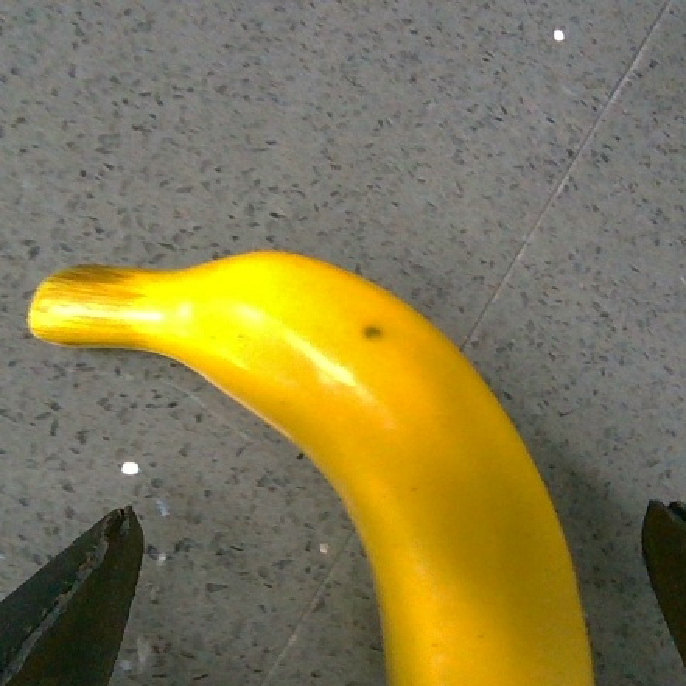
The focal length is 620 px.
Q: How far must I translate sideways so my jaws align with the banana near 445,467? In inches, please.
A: right by 0.5 inches
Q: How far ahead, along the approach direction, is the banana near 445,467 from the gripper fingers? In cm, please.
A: 1.3 centimeters
